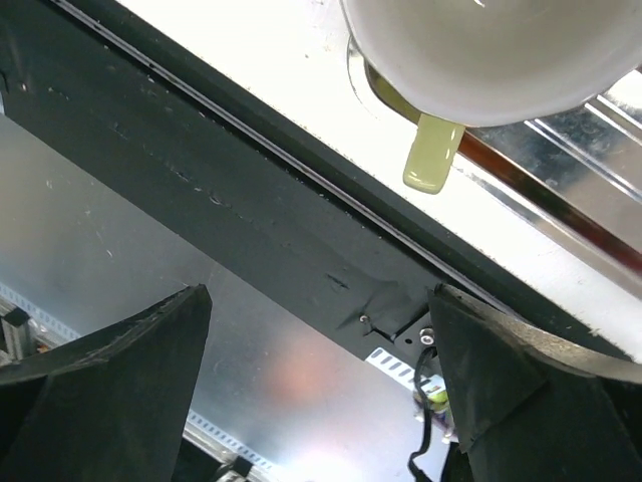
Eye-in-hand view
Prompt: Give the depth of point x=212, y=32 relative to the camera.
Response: 243 mm

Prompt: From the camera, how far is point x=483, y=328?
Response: 98 mm

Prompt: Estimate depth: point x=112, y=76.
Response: 293 mm

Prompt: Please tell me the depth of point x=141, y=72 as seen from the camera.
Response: 283 mm

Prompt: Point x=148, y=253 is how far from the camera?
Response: 401 mm

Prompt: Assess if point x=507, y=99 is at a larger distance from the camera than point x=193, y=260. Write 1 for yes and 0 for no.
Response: 0

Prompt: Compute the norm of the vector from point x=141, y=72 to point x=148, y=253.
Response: 185 mm

